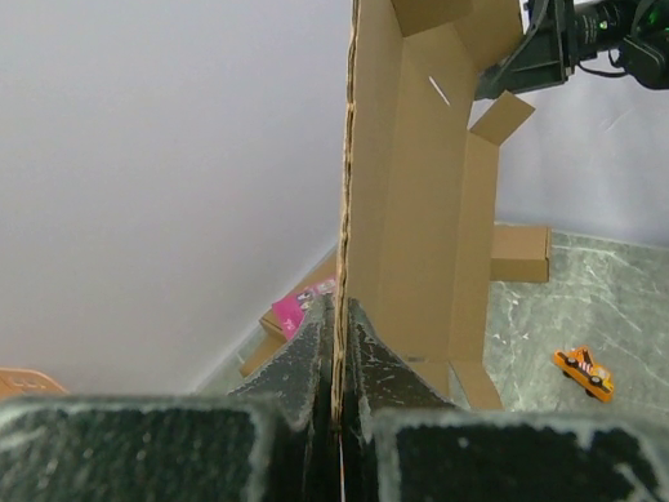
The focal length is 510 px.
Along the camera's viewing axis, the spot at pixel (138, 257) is 71.8 cm out.
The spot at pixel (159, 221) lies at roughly 73.0 cm from the camera.
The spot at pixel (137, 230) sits 70.6 cm from the camera.
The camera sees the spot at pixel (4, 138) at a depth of 55.2 cm.
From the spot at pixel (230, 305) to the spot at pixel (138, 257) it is 20.7 cm.
